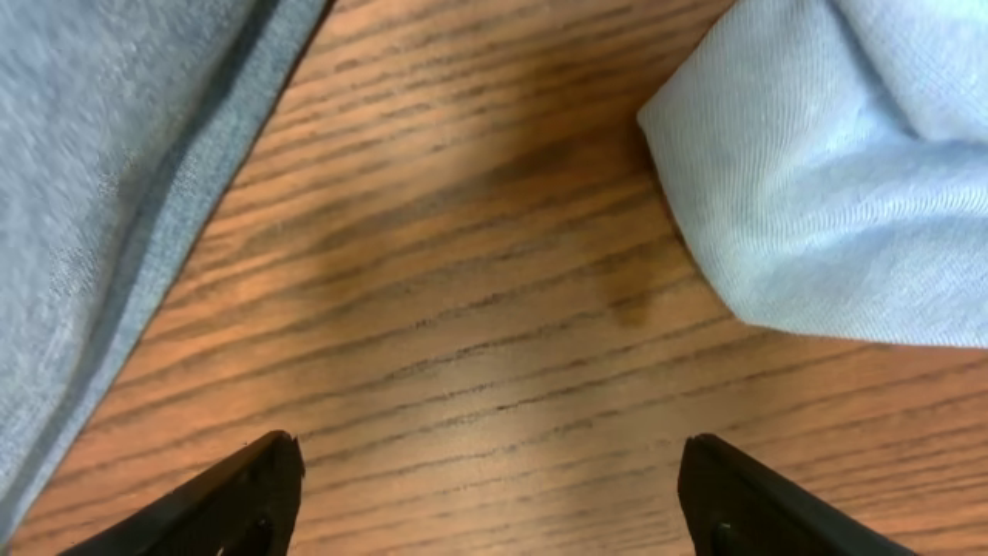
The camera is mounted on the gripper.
Question: Distance, please: fingertips to the pale blue cloth near (x=814, y=122). Give it in mm.
Answer: 89 millimetres, roughly.

